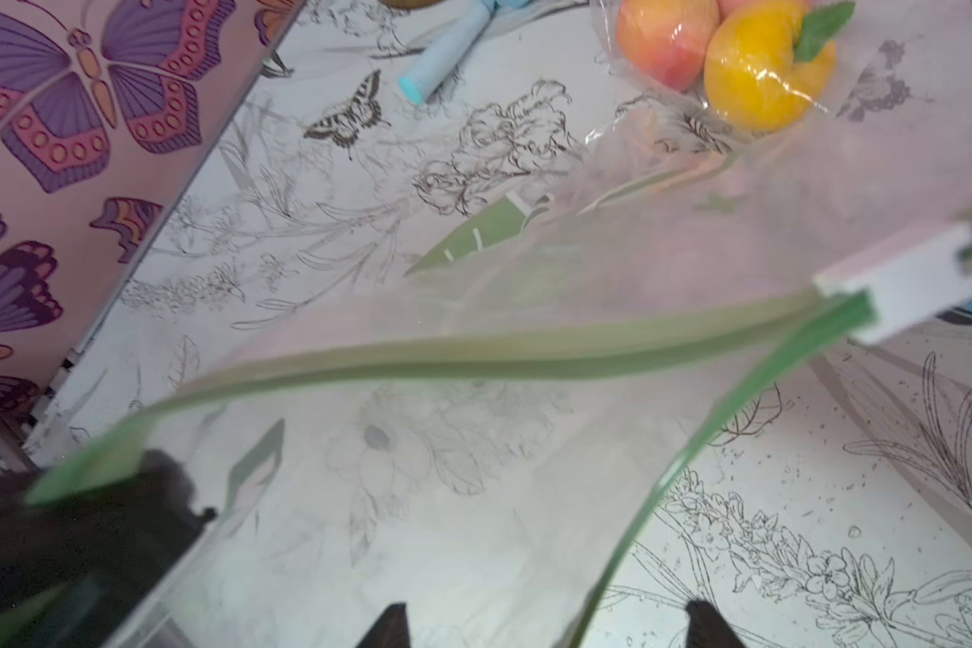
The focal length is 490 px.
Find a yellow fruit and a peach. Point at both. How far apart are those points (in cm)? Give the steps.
Yellow fruit: pixel (760, 89), depth: about 29.4 cm
Peach: pixel (668, 16), depth: about 31.1 cm
Offset across the image: about 7.2 cm
Depth offset = 31.1 - 29.4 = 1.7 cm
Total distance = sqrt(offset across the image^2 + depth offset^2) = sqrt(7.2^2 + 1.7^2) = 7.4 cm
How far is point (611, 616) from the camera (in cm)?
29.1
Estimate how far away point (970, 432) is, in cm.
26.8
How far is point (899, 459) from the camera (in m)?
0.273
